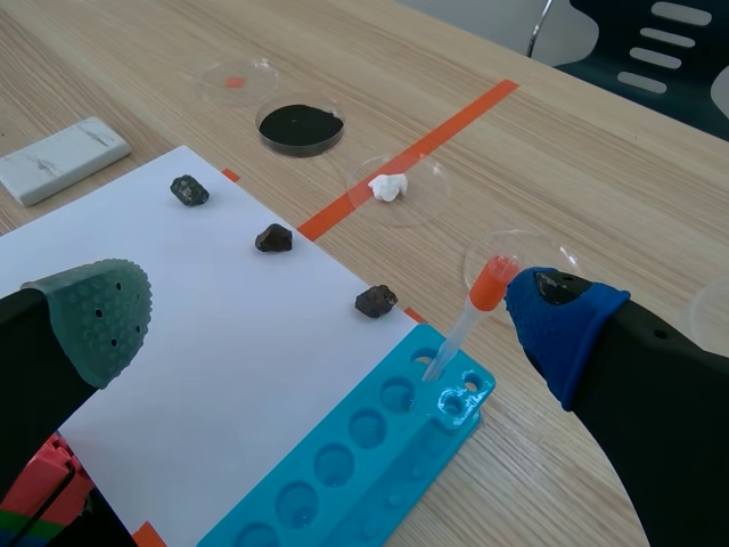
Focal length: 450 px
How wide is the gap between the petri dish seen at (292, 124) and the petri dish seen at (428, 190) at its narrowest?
0.034 metres
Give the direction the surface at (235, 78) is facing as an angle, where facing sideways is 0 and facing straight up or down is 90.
90°
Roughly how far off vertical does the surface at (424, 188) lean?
90°
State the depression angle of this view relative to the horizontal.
55°
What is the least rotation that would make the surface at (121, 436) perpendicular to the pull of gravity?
0°
